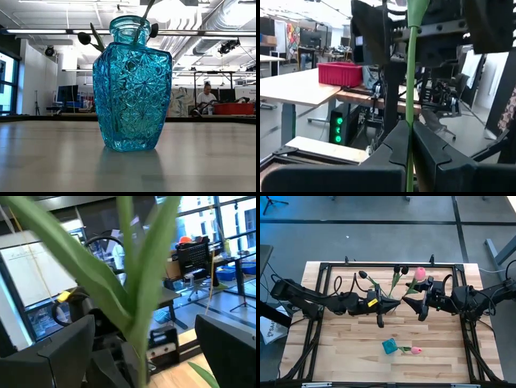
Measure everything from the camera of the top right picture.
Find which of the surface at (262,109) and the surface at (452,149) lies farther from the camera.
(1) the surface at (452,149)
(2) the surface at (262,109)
2
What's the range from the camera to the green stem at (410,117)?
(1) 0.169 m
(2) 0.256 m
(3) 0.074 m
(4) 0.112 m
4
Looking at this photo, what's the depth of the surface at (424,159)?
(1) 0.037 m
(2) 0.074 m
2
